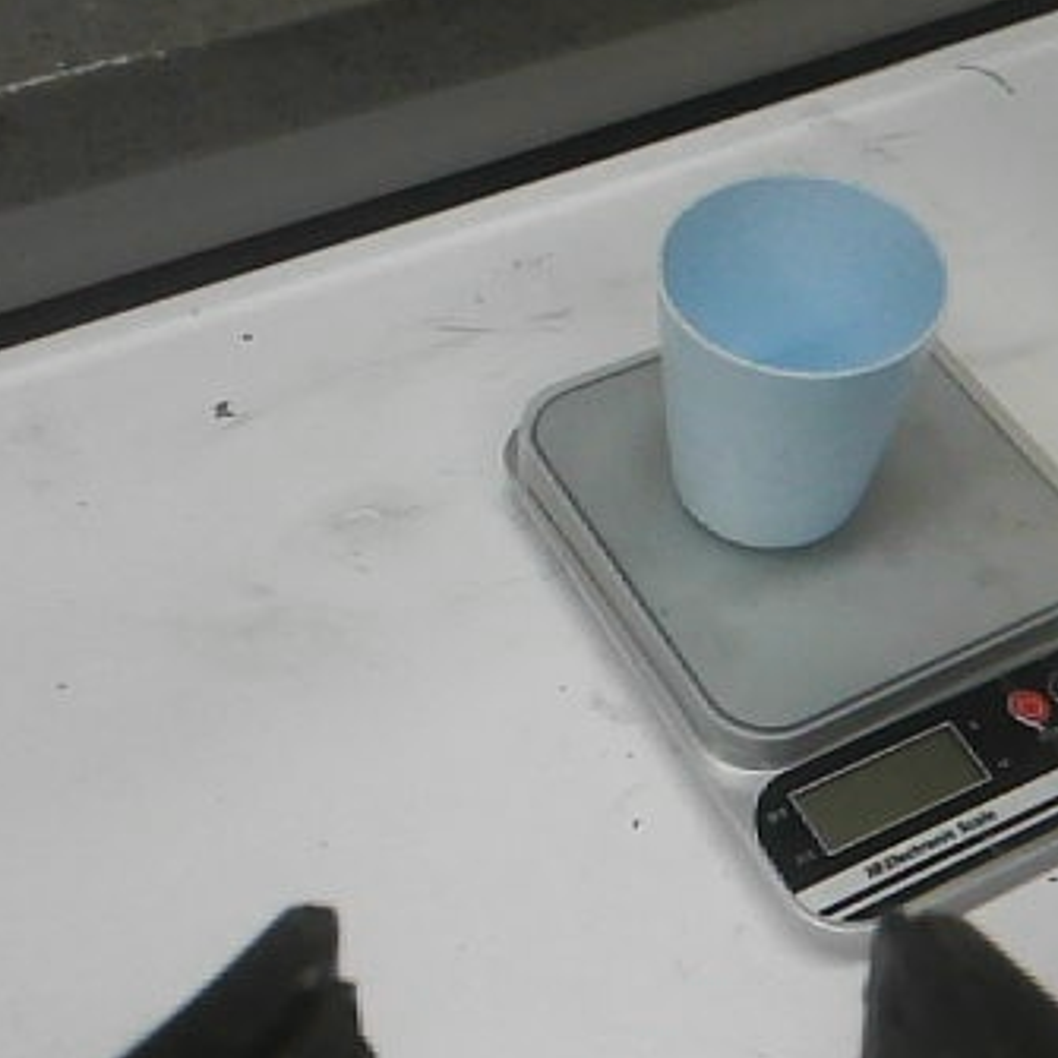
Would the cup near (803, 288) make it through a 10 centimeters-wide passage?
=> Yes
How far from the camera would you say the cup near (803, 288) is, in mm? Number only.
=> 433
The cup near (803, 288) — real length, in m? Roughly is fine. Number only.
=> 0.10
